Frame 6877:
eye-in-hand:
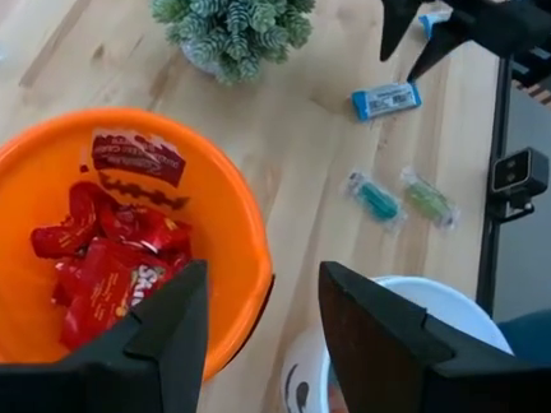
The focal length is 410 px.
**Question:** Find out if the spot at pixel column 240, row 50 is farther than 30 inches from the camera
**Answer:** No.

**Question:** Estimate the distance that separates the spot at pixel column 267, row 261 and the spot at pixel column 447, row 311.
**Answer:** 6.1 inches.

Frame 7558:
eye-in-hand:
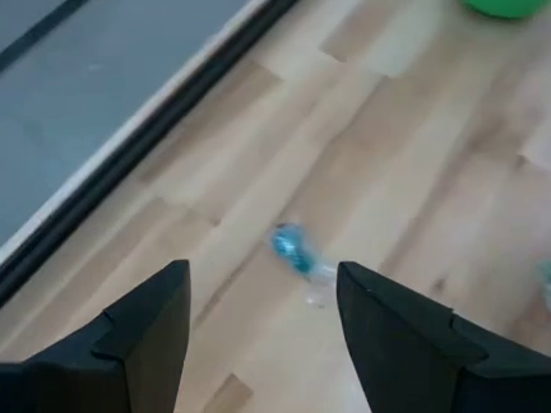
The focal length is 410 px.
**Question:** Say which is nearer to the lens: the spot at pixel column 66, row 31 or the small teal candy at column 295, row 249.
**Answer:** The small teal candy at column 295, row 249.

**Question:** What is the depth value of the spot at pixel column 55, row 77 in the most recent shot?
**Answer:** 54.0 inches.

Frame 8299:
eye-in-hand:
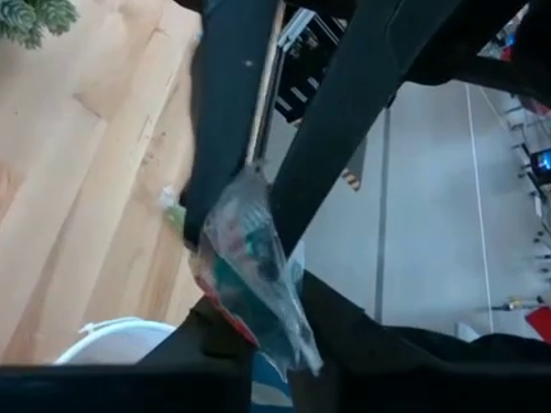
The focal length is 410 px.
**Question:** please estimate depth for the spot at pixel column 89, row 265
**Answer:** 13.5 inches.

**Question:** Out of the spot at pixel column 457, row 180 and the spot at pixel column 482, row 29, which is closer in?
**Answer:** The spot at pixel column 482, row 29.

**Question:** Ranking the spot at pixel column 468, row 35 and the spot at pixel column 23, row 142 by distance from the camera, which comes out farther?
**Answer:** The spot at pixel column 23, row 142.

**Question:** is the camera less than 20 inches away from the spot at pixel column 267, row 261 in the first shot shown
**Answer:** Yes.

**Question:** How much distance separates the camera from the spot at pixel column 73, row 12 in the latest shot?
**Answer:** 12.3 inches.

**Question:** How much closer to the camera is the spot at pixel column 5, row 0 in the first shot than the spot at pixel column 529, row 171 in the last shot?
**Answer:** 201.4 inches.

